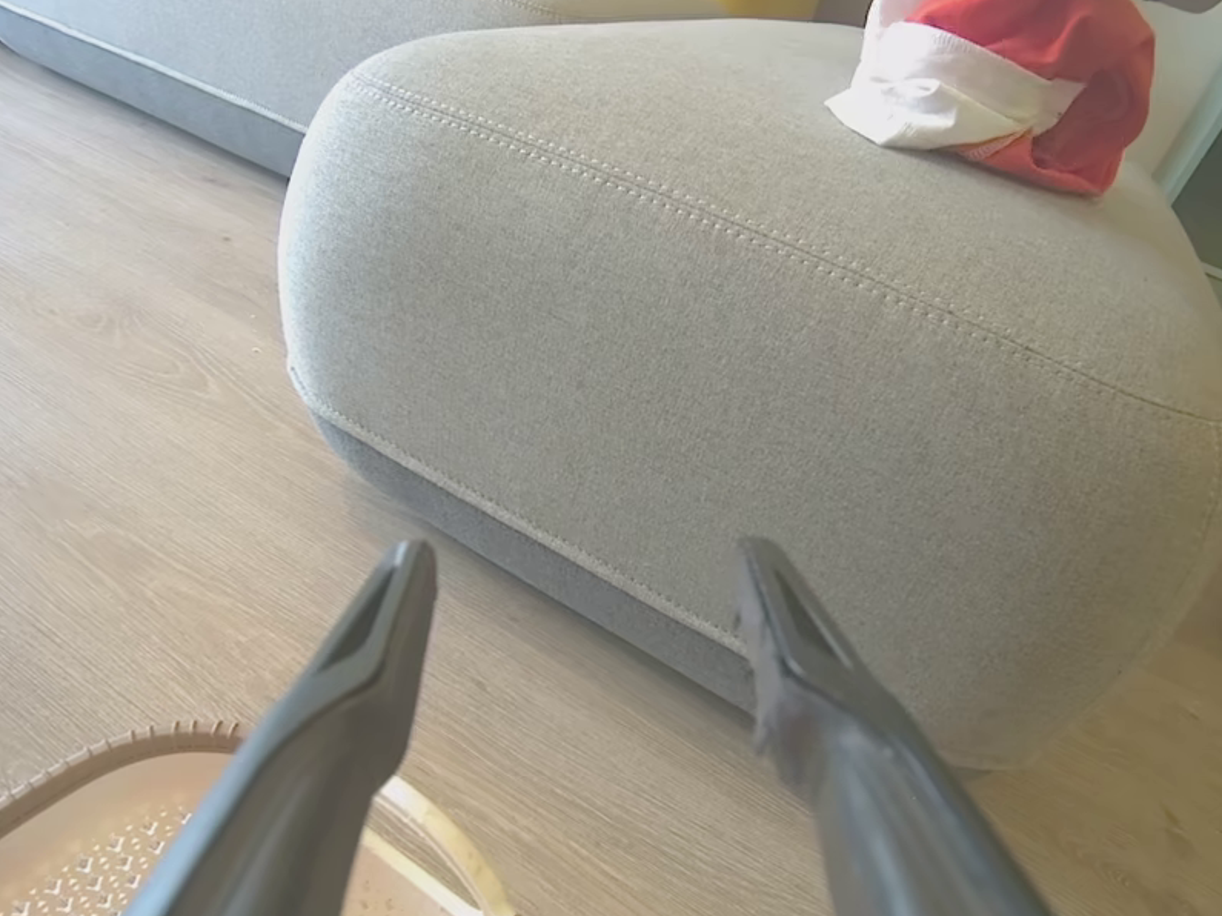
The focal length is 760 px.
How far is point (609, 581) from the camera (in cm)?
47.8
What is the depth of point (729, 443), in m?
0.392
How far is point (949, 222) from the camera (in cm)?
36.6
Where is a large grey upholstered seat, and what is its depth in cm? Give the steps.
Position in the image: (683, 326)
Edge pixels: (314, 123), (1204, 573)
Size in the image = √((1204 - 314)² + (573 - 123)²) = 997 px
True size ≈ 53.5 cm
Depth = focal length · true size / size in the image = 760 · 53.5 / 997 = 40.8 cm
